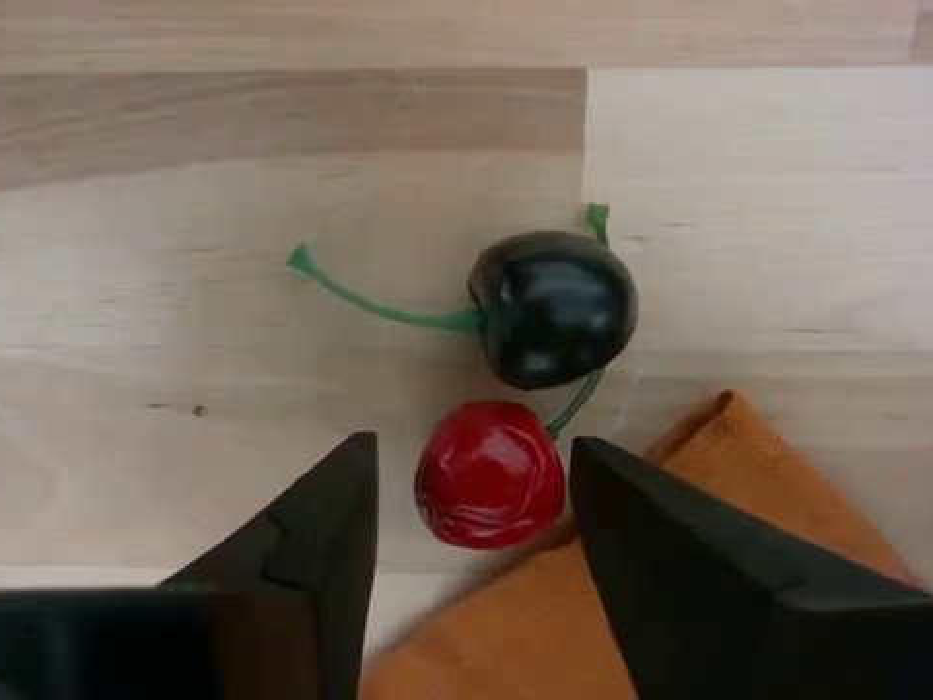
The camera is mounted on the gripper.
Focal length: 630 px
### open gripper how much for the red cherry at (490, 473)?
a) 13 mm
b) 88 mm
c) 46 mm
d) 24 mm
d

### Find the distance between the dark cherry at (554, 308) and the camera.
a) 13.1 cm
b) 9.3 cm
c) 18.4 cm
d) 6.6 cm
b

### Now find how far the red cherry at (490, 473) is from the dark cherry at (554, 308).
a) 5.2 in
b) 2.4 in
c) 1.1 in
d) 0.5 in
c

